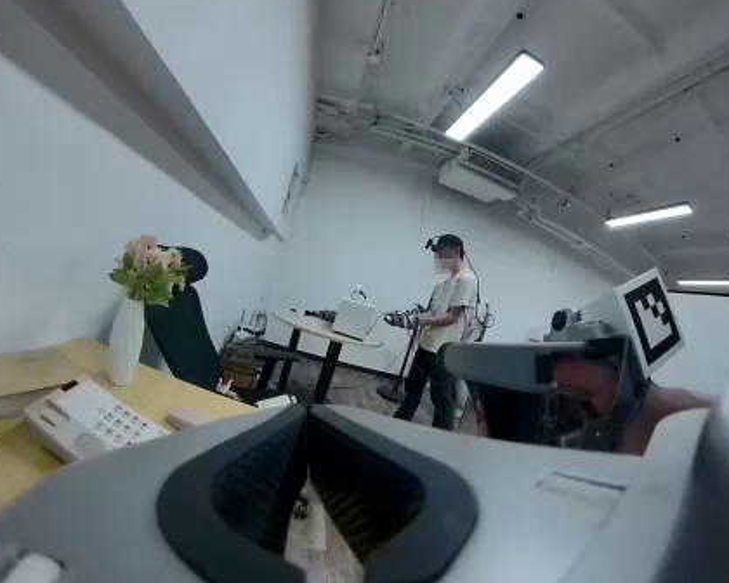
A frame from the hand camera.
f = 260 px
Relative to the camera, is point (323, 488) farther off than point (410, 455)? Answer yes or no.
yes
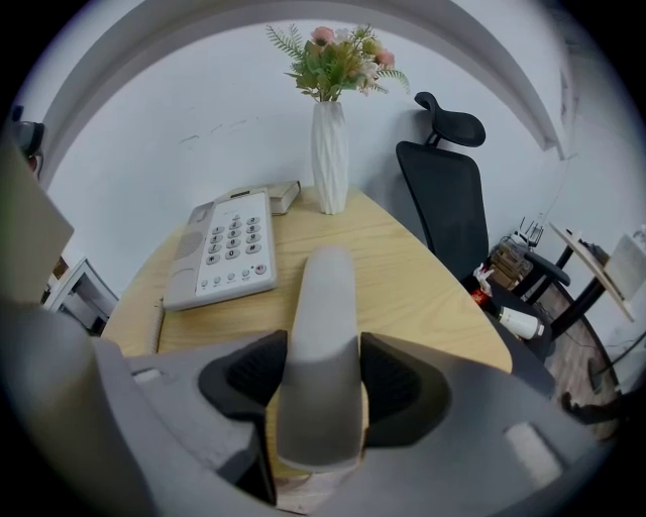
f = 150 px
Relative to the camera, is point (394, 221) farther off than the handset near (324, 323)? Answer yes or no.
yes
